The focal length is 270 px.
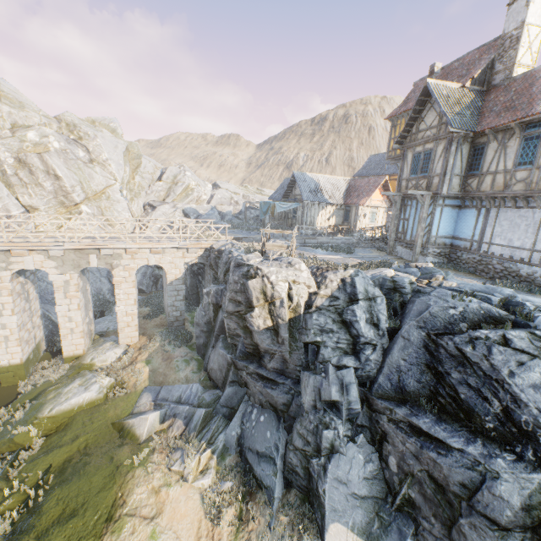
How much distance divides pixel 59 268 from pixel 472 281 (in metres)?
21.4

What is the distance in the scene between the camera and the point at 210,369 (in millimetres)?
14281

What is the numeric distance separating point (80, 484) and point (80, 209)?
2653cm

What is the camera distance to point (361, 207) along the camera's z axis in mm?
28625

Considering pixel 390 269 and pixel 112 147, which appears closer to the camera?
pixel 390 269

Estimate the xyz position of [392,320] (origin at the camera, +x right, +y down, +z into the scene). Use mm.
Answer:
(4639, 1910, 10273)

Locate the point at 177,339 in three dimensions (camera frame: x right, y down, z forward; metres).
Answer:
(-6.15, 4.54, 17.81)

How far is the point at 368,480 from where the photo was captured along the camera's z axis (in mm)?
8828

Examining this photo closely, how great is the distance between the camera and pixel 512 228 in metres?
12.6

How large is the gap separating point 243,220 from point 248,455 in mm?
31065

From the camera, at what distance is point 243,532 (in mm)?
8906

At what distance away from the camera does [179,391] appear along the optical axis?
1387cm

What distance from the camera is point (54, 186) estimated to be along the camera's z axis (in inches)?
1056

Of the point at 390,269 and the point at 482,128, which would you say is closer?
the point at 390,269

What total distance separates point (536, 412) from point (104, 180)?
123ft

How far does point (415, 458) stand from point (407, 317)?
14.1ft

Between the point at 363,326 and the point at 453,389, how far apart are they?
10.6 ft

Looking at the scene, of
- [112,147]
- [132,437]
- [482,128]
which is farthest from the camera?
[112,147]

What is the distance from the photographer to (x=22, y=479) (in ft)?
32.8

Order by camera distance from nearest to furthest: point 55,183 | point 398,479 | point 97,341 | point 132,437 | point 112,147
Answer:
point 398,479
point 132,437
point 97,341
point 55,183
point 112,147

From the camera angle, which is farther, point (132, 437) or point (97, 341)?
point (97, 341)

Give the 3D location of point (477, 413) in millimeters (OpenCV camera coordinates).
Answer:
(5996, 4157, 7848)

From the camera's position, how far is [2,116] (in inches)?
993
